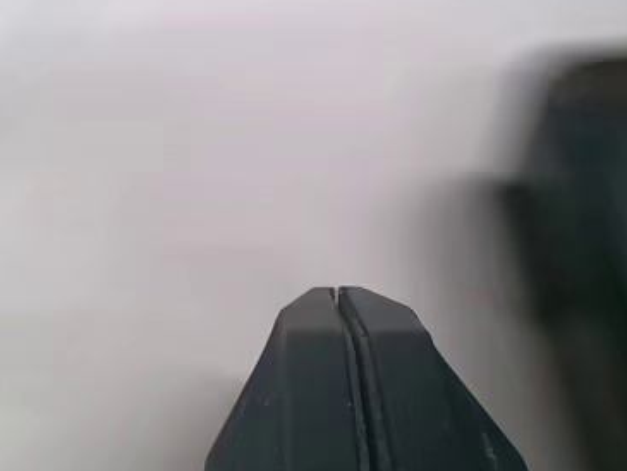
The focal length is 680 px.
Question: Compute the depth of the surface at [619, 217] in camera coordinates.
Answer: Roughly 9.2 cm.

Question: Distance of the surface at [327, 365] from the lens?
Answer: Roughly 6.8 cm.

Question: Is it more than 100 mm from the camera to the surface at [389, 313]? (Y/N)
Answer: N

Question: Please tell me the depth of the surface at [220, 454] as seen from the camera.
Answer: Close to 6.3 cm.

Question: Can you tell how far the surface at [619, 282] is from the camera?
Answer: Estimated at 9.0 cm.

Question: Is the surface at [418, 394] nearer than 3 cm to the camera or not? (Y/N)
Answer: N

